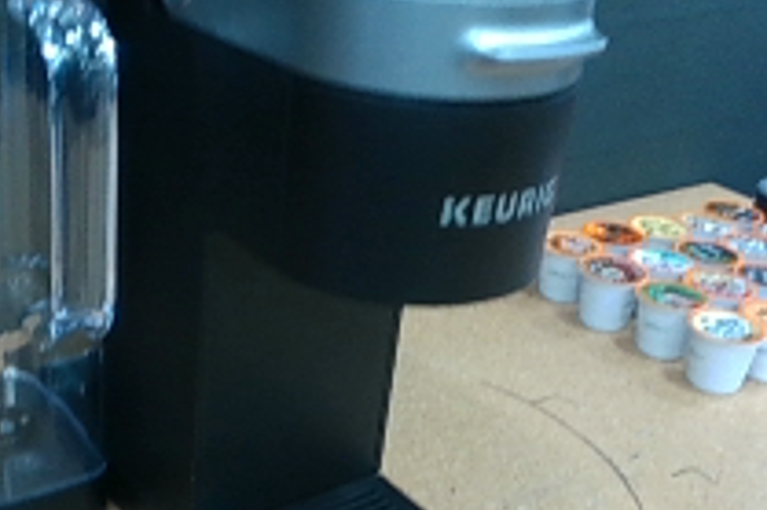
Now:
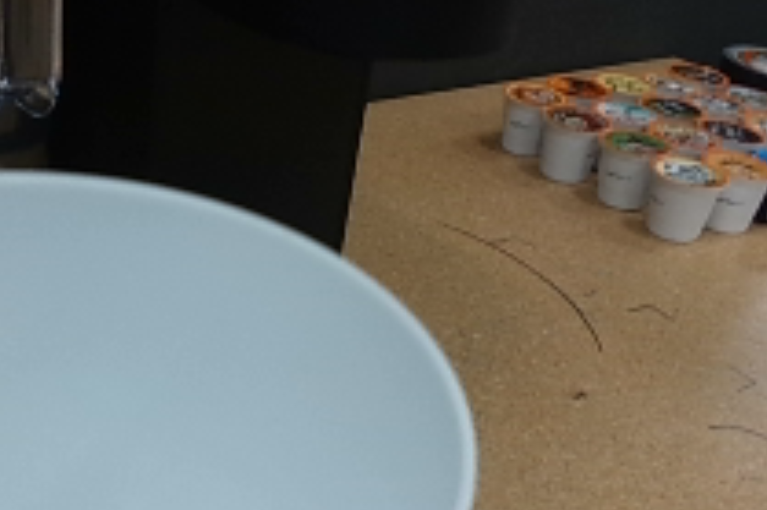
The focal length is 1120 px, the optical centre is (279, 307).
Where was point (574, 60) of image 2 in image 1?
[613, 192]
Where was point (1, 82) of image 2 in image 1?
[60, 313]
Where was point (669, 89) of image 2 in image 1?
[705, 231]
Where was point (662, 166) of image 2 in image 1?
[699, 321]
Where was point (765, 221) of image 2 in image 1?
out of view
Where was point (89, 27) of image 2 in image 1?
[141, 250]
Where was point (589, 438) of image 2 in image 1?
out of view
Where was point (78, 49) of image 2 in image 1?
[131, 267]
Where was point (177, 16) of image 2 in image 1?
[223, 249]
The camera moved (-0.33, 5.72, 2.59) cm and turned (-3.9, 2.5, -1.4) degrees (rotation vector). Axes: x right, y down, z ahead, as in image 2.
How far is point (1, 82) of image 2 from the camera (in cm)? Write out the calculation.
Match in image 1: (60, 313)
Lens distortion: small
Corrected for the turn = (60, 313) rotated by (3.9, -2.5, 1.4) degrees = (9, 230)
Disparity in y = 230 - 82 = 148 px
Pixels from centre = 230 - 307 = -77 px
Depth = (focal length · move down - pixels from centre · move ahead) / disparity = (1120 · 5.72 - (-77) · 2.59) / 148 = (6406.4 - (-199.43)) / 148 = 6605.83 / 148 = 44.6 cm
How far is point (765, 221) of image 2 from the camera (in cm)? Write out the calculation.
Match in image 1: out of view, so can't triangulate
Depth by eye ≈ 80.1 cm
